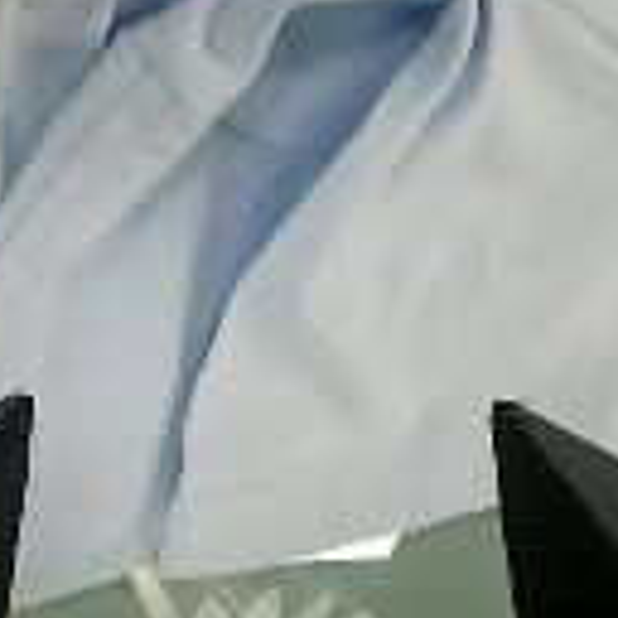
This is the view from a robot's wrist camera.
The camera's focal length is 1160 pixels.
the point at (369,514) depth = 33 cm
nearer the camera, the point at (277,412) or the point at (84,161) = The point at (84,161)
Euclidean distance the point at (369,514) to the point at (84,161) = 15 cm
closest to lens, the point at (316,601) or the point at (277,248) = The point at (277,248)
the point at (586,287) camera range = 34 cm
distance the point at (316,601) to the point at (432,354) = 8 cm
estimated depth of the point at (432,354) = 32 cm
